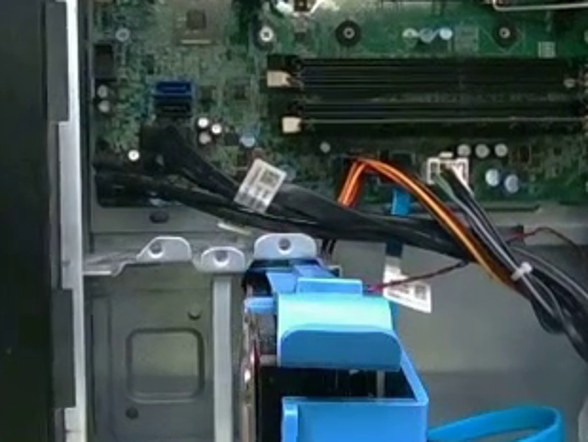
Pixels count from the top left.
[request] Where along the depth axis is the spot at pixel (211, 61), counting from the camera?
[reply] Approx. 35.0 centimeters
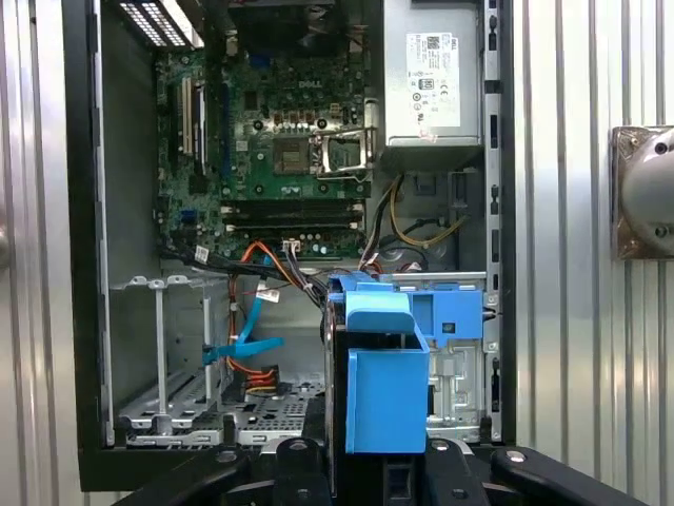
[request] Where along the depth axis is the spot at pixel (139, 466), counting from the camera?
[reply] Approx. 33.8 centimeters
